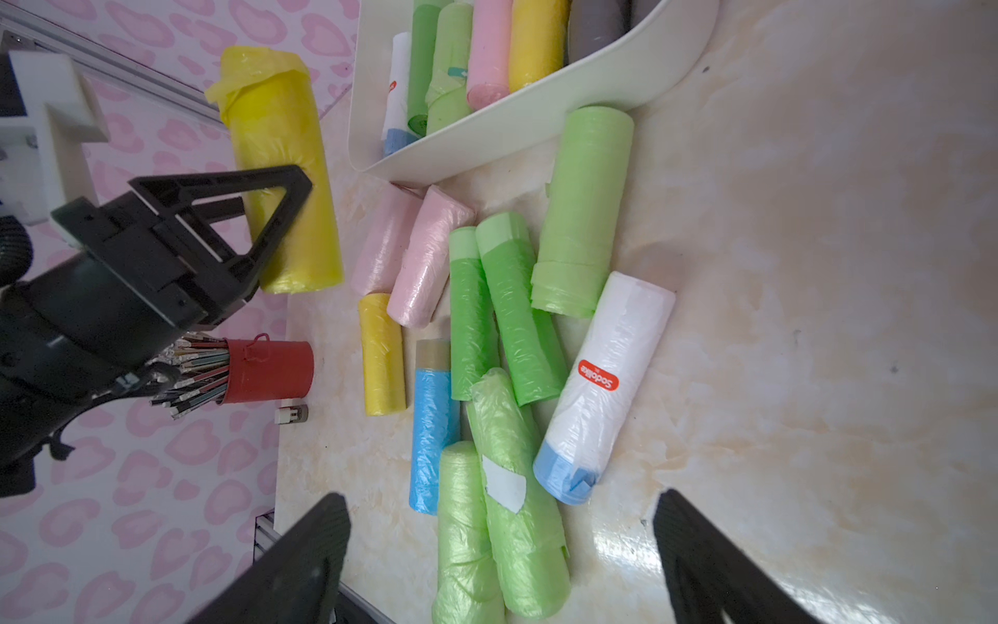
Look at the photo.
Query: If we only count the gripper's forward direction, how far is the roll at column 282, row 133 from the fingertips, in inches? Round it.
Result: Around 6in.
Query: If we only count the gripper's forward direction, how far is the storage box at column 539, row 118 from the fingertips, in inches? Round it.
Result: Around 9in.
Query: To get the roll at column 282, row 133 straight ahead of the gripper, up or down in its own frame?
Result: Up.
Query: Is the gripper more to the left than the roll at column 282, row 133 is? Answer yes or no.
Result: No.
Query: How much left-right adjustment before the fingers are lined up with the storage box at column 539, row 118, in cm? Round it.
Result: Right 3cm.
